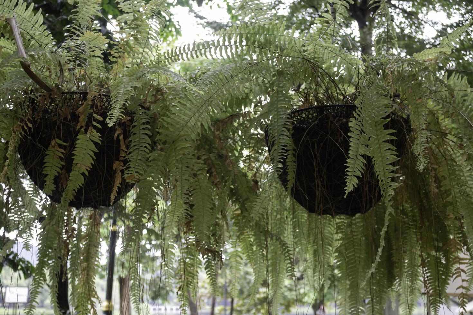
lens-to-hanging basket near (331,161) distance (m) = 1.60
width of the hanging basket near (331,161) (m) = 0.29
